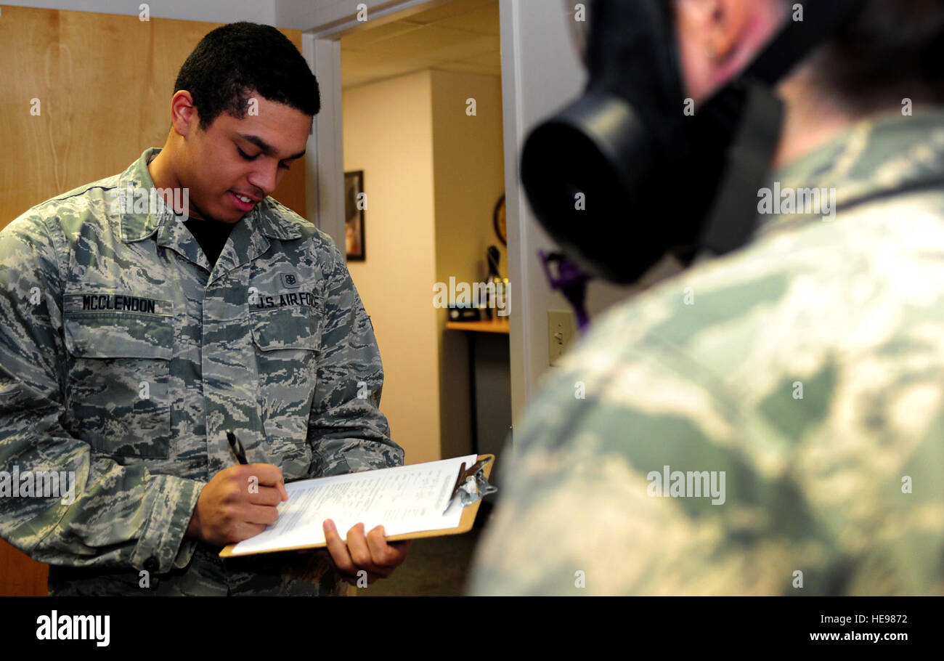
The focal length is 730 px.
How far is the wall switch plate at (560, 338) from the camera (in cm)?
145.9
